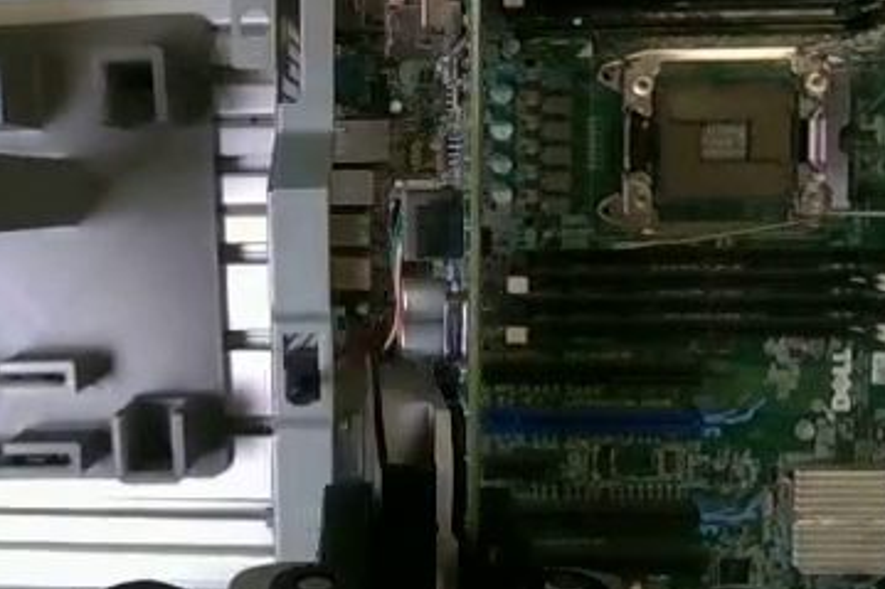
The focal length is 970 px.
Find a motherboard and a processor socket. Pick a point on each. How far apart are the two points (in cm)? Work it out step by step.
Motherboard: pixel (770, 269), depth: about 39.6 cm
Processor socket: pixel (730, 126), depth: about 39.4 cm
Offset across the image: about 6.1 cm
Depth offset = 39.6 - 39.4 = 0.2 cm
Straight-line distance = sqrt(offset across the image^2 + depth offset^2) = sqrt(6.1^2 + 0.2^2) = 6.1 cm
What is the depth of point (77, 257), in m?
0.443
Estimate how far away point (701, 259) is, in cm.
39.9
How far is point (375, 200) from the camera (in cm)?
39.6
